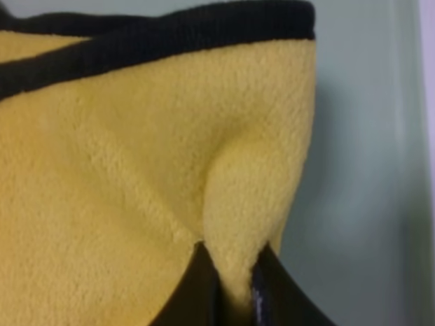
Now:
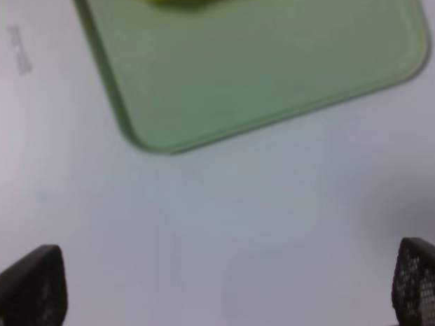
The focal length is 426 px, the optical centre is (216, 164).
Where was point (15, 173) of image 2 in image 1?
out of view
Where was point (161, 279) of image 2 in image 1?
out of view
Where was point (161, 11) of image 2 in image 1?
out of view
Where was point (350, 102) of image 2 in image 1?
out of view
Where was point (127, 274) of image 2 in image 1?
out of view
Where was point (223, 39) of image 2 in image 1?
out of view
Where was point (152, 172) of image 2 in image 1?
out of view
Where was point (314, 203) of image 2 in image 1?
out of view
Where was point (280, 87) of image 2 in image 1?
out of view
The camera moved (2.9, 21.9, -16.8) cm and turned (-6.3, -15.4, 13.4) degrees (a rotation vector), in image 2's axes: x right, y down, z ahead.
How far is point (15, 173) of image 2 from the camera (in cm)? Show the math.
Match in image 1: out of view, so can't triangulate
Depth by eye ≈ 36.8 cm
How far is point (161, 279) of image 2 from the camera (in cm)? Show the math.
Match in image 1: out of view, so can't triangulate
Depth by eye ≈ 37.5 cm
